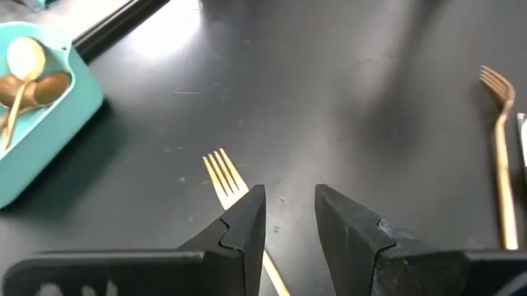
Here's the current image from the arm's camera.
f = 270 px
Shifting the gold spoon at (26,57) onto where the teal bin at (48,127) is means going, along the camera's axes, 6 cm right, 9 cm down and 5 cm back.
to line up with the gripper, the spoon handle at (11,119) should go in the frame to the right.
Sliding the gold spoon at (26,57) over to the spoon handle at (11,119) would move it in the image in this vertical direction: down.
